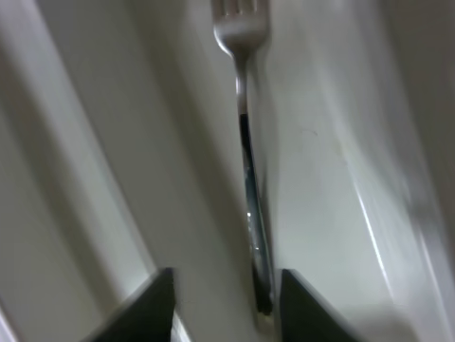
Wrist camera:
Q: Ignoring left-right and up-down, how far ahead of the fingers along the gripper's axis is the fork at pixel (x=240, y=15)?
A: About 8.4 centimetres
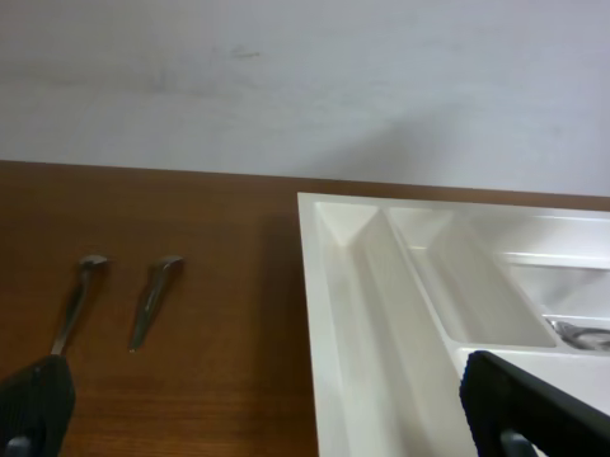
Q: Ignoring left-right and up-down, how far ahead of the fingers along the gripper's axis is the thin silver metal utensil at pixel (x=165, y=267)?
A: About 28.2 centimetres
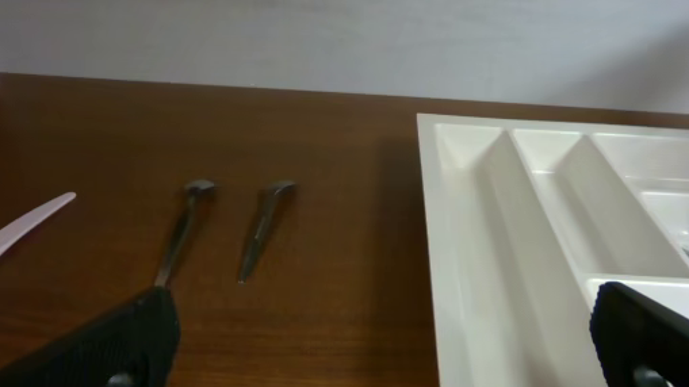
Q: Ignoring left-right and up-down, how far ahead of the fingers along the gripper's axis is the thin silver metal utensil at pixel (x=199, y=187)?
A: About 28.0 centimetres
